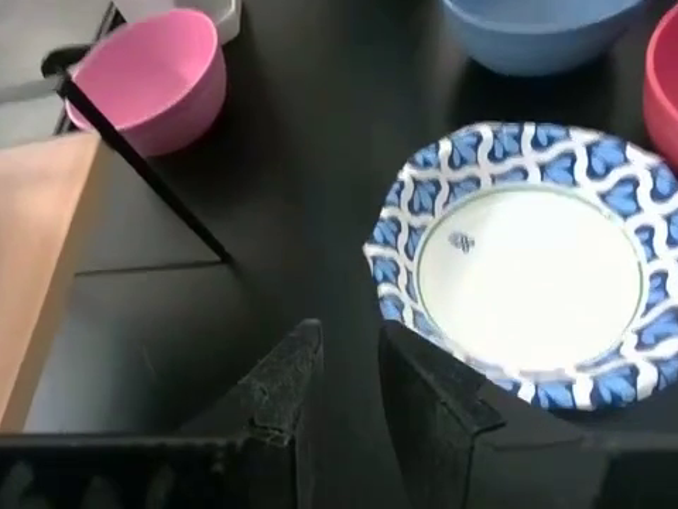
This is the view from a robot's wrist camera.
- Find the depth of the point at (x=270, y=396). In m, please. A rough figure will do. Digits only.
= 0.07
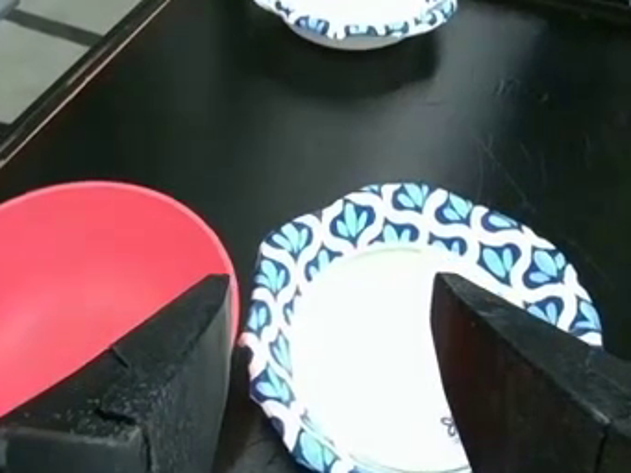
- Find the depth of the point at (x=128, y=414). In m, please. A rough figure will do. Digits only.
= 0.06
